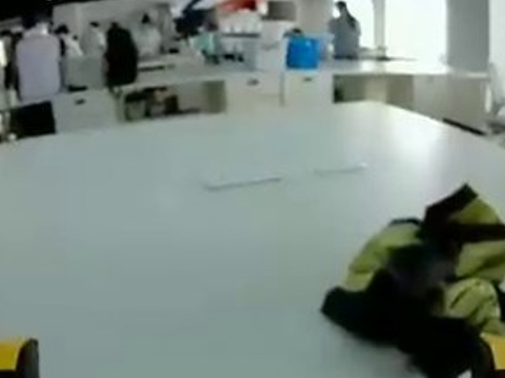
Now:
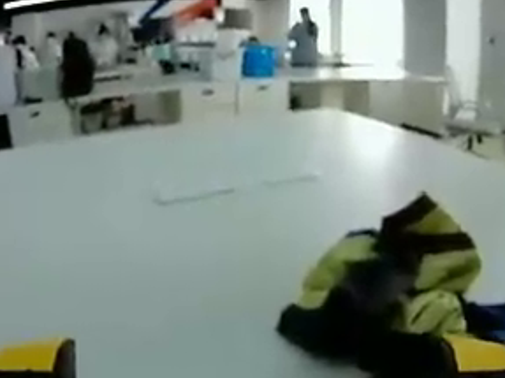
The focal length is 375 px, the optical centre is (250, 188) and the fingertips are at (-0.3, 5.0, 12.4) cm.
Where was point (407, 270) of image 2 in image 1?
[448, 256]
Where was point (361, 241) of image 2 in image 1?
[404, 229]
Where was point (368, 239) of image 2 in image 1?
[411, 227]
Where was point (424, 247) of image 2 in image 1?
[464, 236]
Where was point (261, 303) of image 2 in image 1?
[305, 287]
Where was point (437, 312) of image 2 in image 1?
[474, 298]
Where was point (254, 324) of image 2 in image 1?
[297, 308]
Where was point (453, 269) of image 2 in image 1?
[490, 259]
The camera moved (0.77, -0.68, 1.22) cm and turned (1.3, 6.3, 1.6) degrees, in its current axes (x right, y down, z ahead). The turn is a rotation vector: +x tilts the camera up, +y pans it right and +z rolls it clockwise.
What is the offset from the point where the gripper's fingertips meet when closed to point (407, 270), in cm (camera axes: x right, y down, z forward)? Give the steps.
Match in image 1: (448, 256)
Lens distortion: too large to triangulate
Estimated depth ≈ 29.0 cm
Right of the camera ≈ 13.2 cm
Down from the camera ≈ 6.9 cm
Offset = (right, down, depth) − fingertips = (13.2, 6.9, 29.0) − (-0.3, 5.0, 12.4) = (13.5, 1.9, 16.6) cm
If I closed now, would that point be between the fingertips? no
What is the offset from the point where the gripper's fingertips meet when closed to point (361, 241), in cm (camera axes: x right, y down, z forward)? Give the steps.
Match in image 1: (404, 229)
Lens distortion: too large to triangulate
Estimated depth ≈ 34.4 cm
Right of the camera ≈ 10.6 cm
Down from the camera ≈ 5.1 cm
Offset = (right, down, depth) − fingertips = (10.6, 5.1, 34.4) − (-0.3, 5.0, 12.4) = (10.9, 0.1, 22.0) cm
If I closed now, would that point be between the fingertips? no
